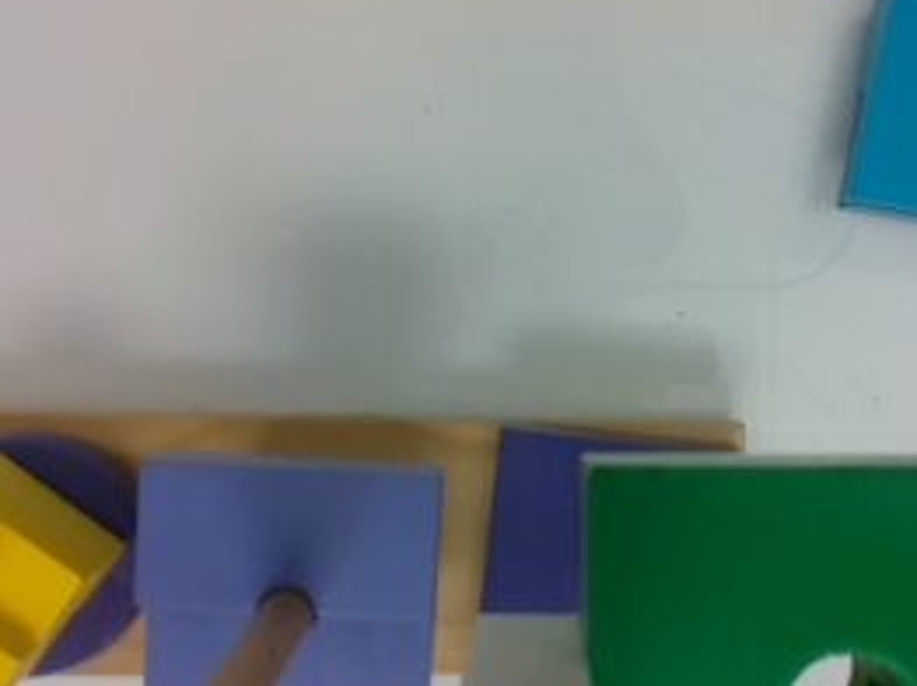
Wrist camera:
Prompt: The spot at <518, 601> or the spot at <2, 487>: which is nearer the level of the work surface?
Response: the spot at <518, 601>

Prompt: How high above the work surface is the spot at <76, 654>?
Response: roughly 4.1cm

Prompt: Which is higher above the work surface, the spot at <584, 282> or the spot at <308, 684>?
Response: the spot at <308, 684>

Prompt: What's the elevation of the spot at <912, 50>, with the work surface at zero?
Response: roughly 2.5cm

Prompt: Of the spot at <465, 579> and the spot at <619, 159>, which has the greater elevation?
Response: the spot at <465, 579>

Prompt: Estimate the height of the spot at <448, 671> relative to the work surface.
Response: roughly 1.9cm

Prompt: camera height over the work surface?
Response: roughly 36.7cm

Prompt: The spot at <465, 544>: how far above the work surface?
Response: roughly 2.1cm

